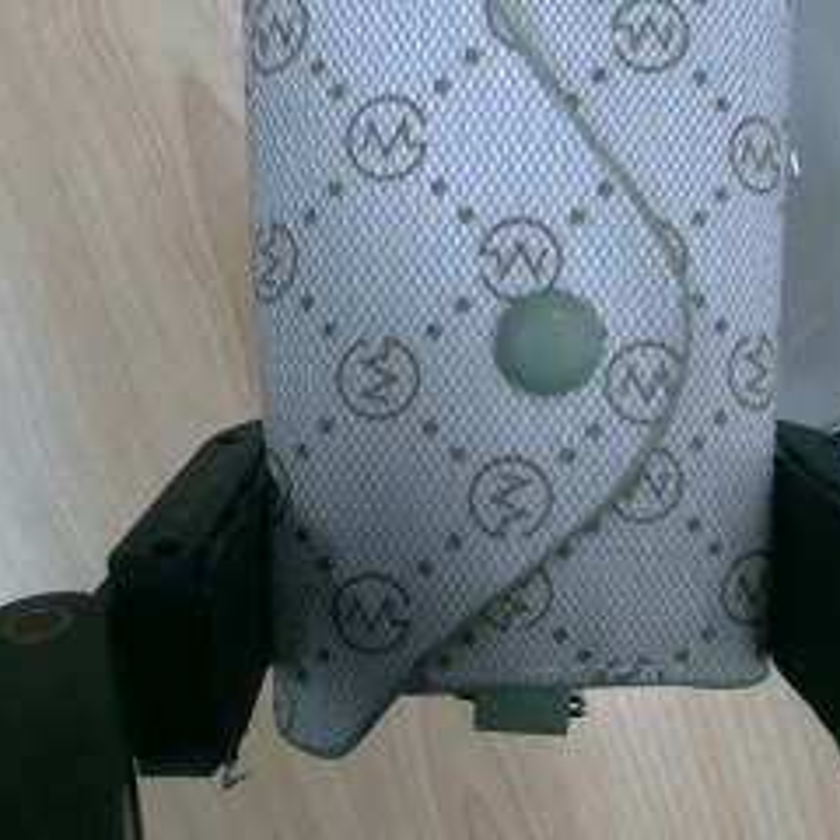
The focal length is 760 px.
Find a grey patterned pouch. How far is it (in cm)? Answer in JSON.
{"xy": [509, 330], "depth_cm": 7.8}
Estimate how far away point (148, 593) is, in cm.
6.7
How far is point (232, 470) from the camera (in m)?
0.085
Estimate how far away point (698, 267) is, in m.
0.080
